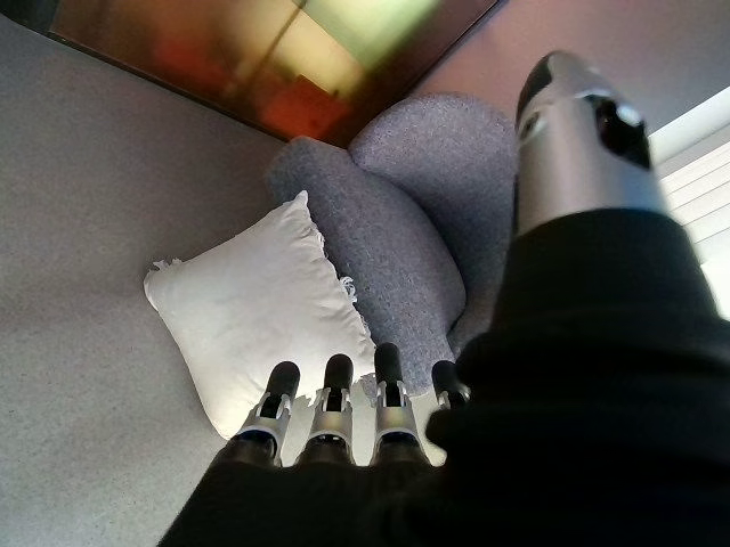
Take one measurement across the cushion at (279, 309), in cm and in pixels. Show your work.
Actual size ≈ 33.0 cm
Edges: (183, 358), (339, 280)
Apparent size = √((339 − 183)² + (358 − 280)²) = 174 px
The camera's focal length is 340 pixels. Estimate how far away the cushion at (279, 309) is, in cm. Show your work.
Depth = focal length × actual size / apparent size = 340 × 33.0 / 174 = 64.5 cm
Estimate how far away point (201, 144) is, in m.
1.055
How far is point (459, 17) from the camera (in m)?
1.248
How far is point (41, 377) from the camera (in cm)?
54.4
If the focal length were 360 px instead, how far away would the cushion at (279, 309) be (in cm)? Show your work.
Depth = focal length × actual size / apparent size = 360 × 33.0 / 174 = 68.3 cm
